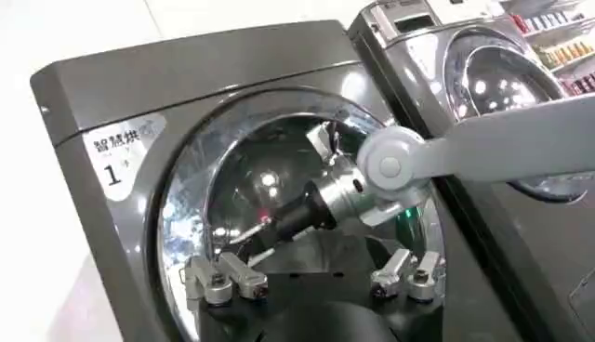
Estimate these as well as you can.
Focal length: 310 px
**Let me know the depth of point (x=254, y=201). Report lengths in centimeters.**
56.2 cm

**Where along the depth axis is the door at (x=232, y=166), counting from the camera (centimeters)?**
55.4 cm

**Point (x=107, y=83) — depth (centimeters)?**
52.2 cm

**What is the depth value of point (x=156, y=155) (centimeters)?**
51.0 cm

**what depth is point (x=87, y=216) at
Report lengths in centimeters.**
47.6 cm

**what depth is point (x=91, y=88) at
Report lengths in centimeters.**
51.0 cm

